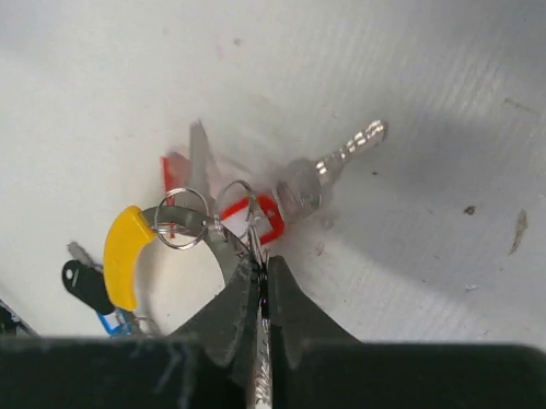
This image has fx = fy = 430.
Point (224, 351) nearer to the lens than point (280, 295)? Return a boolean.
true
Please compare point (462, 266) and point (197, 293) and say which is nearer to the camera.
point (462, 266)
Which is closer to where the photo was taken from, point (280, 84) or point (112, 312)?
point (280, 84)
